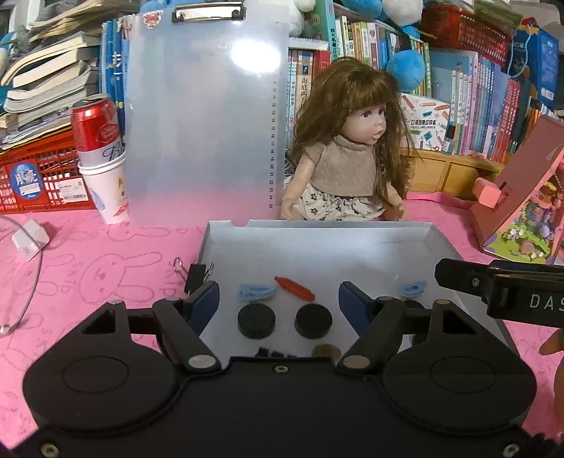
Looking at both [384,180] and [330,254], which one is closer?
[330,254]

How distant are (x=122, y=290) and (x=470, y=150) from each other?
2.247ft

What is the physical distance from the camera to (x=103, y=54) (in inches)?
10.26

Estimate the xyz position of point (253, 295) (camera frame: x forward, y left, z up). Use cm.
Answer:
(24.5, 2.6, -7.1)

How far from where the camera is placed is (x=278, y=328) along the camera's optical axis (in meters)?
0.225

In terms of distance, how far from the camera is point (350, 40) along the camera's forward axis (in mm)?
367

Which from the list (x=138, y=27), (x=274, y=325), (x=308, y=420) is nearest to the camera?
(x=308, y=420)

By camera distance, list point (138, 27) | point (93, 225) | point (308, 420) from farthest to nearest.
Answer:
point (93, 225)
point (138, 27)
point (308, 420)

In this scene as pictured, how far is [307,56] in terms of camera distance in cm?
33.9

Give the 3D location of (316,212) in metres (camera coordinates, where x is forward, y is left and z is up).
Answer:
(0.380, -0.052, 0.014)

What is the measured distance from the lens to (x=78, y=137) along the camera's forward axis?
24.7cm

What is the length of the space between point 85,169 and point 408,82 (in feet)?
1.658

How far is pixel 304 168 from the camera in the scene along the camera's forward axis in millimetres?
355

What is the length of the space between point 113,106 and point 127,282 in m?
0.222

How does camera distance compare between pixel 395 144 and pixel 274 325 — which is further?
pixel 395 144

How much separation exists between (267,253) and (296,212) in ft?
0.254

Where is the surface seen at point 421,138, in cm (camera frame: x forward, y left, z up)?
(41.9, -25.8, 15.3)

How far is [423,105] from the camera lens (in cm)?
38.3

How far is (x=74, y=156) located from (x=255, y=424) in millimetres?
453

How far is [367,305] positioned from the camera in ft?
0.338

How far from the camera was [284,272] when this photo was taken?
11.07 inches

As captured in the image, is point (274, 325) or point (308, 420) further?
point (274, 325)

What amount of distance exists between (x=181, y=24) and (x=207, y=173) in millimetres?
220
